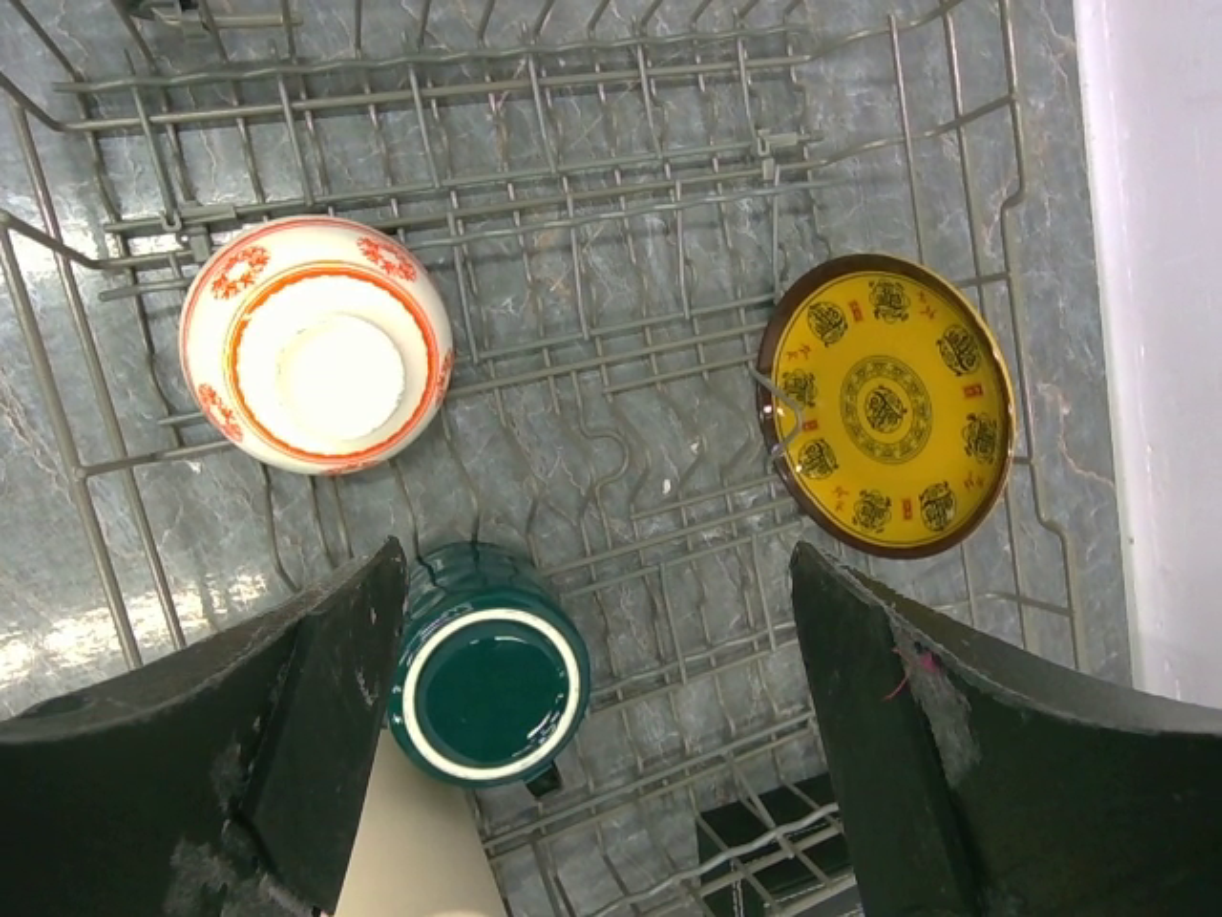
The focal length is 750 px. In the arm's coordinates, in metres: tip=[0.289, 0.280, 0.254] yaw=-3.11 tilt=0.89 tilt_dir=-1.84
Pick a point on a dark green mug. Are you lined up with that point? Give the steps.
Dark green mug: pixel (487, 688)
Spot straight below the gripper: (432, 490)
Error right in the picture: about 0.008 m
Error up in the picture: about -0.072 m
Picture right, in the arm's axes = (cos(yaw), sin(yaw)) = (cos(-3.11), sin(-3.11)) = (-1.000, -0.032)
Picture up, in the arm's axes = (-sin(yaw), cos(yaw)) = (0.032, -1.000)
Move = error right * picture right + error up * picture up = 0.008 * (-1.000, -0.032) + (-0.072) * (0.032, -1.000) = (-0.010, 0.072) m
Target = tip + move = (0.289, 0.280) + (-0.010, 0.072) = (0.279, 0.352) m
Distance to move = sqrt((-0.010)^2 + 0.072^2) = 0.073 m
Lined up (within 0.02 m)? 0.073 >= 0.02, so no
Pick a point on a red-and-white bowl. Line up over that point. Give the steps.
Red-and-white bowl: pixel (316, 344)
Spot straight below the gripper: (432, 490)
Error right in the picture: about -0.053 m
Error up in the picture: about 0.061 m
Picture right, in the arm's axes = (cos(yaw), sin(yaw)) = (cos(-3.11), sin(-3.11)) = (-1.000, -0.032)
Picture up, in the arm's axes = (-sin(yaw), cos(yaw)) = (0.032, -1.000)
Move = error right * picture right + error up * picture up = -0.053 * (-1.000, -0.032) + 0.061 * (0.032, -1.000) = (0.055, -0.059) m
Target = tip + move = (0.289, 0.280) + (0.055, -0.059) = (0.344, 0.221) m
Distance to move = sqrt(0.055^2 + (-0.059)^2) = 0.081 m
Lined up before the move (within 0.02 m)? 0.081 >= 0.02, so no
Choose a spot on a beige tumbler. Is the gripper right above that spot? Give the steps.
Beige tumbler: pixel (411, 851)
Spot straight below the gripper: (432, 490)
Error right in the picture: about -0.023 m
Error up in the picture: about -0.127 m
Picture right, in the arm's axes = (cos(yaw), sin(yaw)) = (cos(-3.11), sin(-3.11)) = (-1.000, -0.032)
Picture up, in the arm's axes = (-sin(yaw), cos(yaw)) = (0.032, -1.000)
Move = error right * picture right + error up * picture up = -0.023 * (-1.000, -0.032) + (-0.127) * (0.032, -1.000) = (0.019, 0.128) m
Target = tip + move = (0.289, 0.280) + (0.019, 0.128) = (0.308, 0.408) m
Distance to move = sqrt(0.019^2 + 0.128^2) = 0.129 m
Lined up (within 0.02 m)? 0.129 >= 0.02, so no
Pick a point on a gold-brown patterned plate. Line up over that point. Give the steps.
Gold-brown patterned plate: pixel (888, 405)
Spot straight below the gripper: (432, 490)
Error right in the picture: about 0.210 m
Error up in the picture: about 0.041 m
Picture right, in the arm's axes = (cos(yaw), sin(yaw)) = (cos(-3.11), sin(-3.11)) = (-1.000, -0.032)
Picture up, in the arm's axes = (-sin(yaw), cos(yaw)) = (0.032, -1.000)
Move = error right * picture right + error up * picture up = 0.210 * (-1.000, -0.032) + 0.041 * (0.032, -1.000) = (-0.209, -0.048) m
Target = tip + move = (0.289, 0.280) + (-0.209, -0.048) = (0.080, 0.232) m
Distance to move = sqrt((-0.209)^2 + (-0.048)^2) = 0.214 m
Lined up before the move (within 0.02 m)? 0.214 >= 0.02, so no
